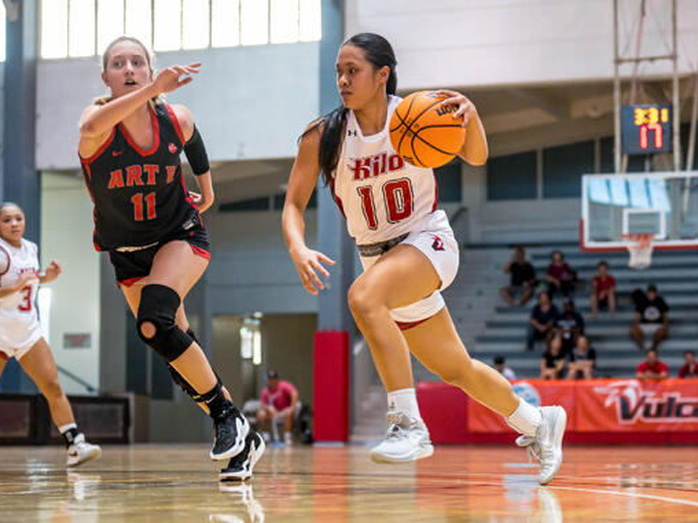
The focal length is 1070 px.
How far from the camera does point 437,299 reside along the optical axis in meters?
4.30

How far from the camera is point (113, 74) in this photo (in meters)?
4.50

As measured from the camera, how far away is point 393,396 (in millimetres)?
4005

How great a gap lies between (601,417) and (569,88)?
25.7 feet

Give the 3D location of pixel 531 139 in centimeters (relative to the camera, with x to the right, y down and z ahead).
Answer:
(385, -259, 2250)

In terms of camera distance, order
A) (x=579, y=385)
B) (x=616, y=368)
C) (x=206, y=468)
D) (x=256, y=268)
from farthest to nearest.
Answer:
1. (x=256, y=268)
2. (x=616, y=368)
3. (x=579, y=385)
4. (x=206, y=468)

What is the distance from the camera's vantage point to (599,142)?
893 inches

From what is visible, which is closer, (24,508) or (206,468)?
(24,508)

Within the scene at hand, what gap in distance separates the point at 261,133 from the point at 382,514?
49.4 ft

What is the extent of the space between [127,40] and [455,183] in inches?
754

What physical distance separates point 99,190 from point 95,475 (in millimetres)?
1472

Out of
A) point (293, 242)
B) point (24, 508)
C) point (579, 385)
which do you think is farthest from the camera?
point (579, 385)

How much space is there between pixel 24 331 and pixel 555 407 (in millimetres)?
3900

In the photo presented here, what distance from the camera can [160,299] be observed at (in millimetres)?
4256

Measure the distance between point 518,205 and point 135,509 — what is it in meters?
20.7

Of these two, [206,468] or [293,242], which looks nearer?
[293,242]

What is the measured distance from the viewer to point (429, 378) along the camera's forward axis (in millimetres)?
19648

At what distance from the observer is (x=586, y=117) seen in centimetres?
2167

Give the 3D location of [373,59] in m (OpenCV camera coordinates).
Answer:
(0.10, -0.81, 4.28)

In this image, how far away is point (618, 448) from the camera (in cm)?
1279

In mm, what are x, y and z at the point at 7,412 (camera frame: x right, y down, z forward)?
(-4636, 2053, 14563)

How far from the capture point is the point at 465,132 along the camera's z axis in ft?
13.4

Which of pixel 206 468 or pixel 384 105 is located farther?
pixel 206 468
